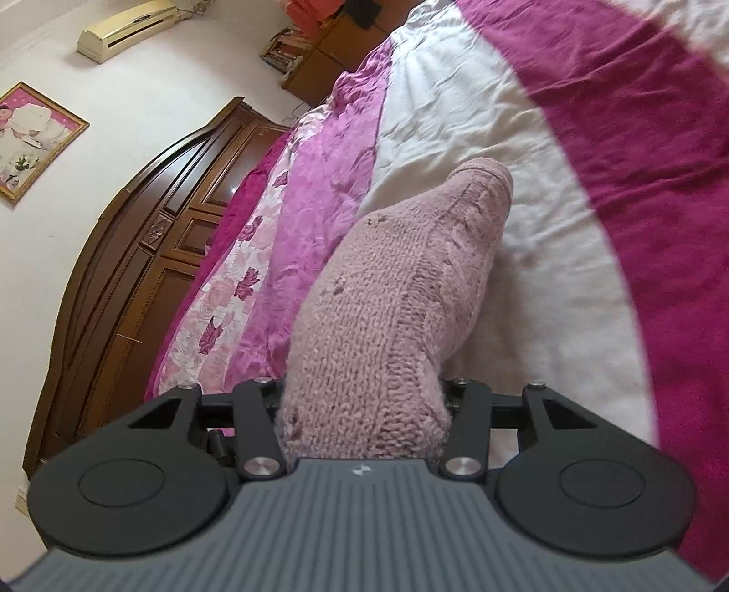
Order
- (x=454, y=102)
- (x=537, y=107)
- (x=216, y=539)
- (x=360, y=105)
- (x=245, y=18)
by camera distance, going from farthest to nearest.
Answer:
(x=245, y=18), (x=360, y=105), (x=454, y=102), (x=537, y=107), (x=216, y=539)

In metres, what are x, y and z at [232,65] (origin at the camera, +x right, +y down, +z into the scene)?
(-0.927, -1.545, 1.904)

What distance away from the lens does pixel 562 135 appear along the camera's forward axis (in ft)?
0.814

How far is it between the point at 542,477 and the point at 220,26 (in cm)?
309.4

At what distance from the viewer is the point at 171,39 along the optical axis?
5.321ft

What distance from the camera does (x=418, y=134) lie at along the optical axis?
1.555 feet

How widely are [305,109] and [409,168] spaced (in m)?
2.145

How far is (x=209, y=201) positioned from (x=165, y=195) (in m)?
0.222

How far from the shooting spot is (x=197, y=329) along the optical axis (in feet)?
2.609

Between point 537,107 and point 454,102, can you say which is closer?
point 537,107

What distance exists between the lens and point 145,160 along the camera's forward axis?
4.218 ft

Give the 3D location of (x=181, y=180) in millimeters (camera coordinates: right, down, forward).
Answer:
(-831, -476, 1344)

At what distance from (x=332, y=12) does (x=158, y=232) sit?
1710mm

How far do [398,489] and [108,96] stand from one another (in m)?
2.067

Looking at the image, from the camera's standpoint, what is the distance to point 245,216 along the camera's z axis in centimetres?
110.3

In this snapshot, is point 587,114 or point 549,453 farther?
point 587,114

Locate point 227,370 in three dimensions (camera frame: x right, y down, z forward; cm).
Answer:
(-29.1, 18.2, 66.9)

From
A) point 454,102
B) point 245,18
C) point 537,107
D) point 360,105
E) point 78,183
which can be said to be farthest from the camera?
point 245,18

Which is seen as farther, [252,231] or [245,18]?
[245,18]

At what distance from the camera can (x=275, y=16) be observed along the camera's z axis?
190.4 centimetres

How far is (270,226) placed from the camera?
0.930 meters

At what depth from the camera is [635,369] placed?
131mm

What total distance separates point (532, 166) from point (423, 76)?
0.426 m
